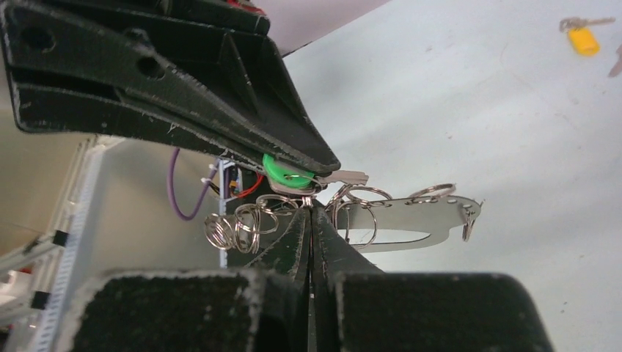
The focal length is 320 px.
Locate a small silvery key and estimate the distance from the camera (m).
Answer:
[348,177], 0.141 m

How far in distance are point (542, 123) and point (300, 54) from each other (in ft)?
1.414

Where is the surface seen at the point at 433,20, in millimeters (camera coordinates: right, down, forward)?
(195, -255, 511)

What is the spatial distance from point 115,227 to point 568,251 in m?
0.699

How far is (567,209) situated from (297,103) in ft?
1.011

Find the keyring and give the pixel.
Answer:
(418, 216)

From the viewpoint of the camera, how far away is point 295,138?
0.132m

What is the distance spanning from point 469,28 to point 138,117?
500mm

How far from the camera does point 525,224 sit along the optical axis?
31.4 cm

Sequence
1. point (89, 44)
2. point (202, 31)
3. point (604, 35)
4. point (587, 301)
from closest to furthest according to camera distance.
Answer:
point (89, 44) → point (202, 31) → point (587, 301) → point (604, 35)

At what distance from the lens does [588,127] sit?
33.3cm

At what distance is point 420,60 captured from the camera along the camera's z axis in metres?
0.480

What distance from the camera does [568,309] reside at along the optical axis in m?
0.269

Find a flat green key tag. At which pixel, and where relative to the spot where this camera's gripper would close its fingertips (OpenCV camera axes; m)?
(282,170), offset (-0.012, -0.020, -0.023)

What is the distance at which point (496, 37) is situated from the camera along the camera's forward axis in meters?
0.442

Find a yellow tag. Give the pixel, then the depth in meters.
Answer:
(584,40), 0.380 meters

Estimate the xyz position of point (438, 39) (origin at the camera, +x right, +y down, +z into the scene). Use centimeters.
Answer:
(19.4, -21.4, 48.7)

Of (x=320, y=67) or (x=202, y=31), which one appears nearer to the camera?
(x=202, y=31)

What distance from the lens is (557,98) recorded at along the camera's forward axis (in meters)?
0.363

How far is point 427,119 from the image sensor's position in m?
0.422

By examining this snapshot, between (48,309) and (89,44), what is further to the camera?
(48,309)
